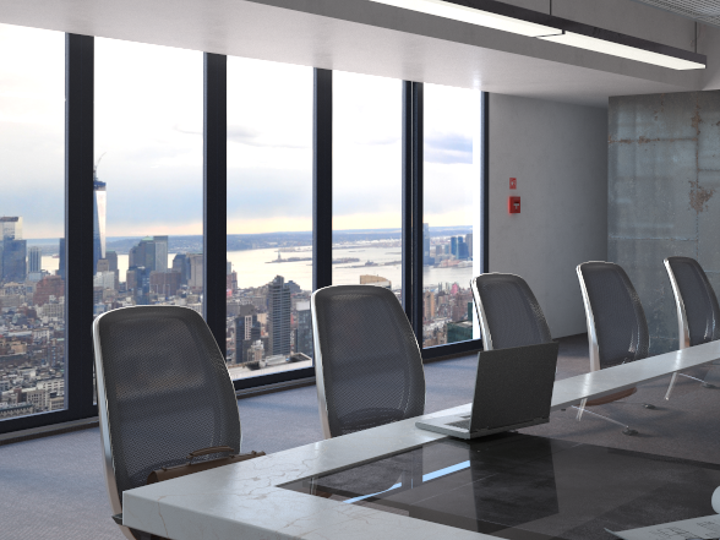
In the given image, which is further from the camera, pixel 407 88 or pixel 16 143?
pixel 407 88

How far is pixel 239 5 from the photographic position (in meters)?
5.85

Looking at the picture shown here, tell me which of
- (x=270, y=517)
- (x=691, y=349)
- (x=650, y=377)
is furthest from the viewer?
(x=691, y=349)

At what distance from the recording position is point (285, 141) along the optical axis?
869 cm

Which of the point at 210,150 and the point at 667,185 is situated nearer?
the point at 210,150

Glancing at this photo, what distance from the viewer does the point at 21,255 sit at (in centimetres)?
703

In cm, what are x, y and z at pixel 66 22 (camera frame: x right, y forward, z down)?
(-173, 652, -147)

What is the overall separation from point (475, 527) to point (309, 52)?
18.4 ft

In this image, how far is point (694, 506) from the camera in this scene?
264 cm

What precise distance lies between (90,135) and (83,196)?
16.0 inches

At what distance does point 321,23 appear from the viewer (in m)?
6.42

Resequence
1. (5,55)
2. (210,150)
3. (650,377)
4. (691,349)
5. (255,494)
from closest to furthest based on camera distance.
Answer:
(255,494) < (650,377) < (691,349) < (5,55) < (210,150)

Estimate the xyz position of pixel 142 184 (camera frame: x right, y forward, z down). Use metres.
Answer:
(-1.50, 7.68, -0.60)

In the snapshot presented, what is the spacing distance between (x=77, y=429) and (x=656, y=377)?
13.7ft

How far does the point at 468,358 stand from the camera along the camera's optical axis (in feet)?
33.7

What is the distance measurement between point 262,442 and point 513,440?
144 inches

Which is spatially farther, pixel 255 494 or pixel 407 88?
pixel 407 88

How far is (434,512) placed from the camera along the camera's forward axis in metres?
2.64

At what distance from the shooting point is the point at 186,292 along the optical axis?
26.3 feet

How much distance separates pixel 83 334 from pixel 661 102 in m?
5.91

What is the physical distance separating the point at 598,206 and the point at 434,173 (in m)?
3.05

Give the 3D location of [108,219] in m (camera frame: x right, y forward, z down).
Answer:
(-1.69, 7.49, -0.34)

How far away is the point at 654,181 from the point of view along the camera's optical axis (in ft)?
34.0
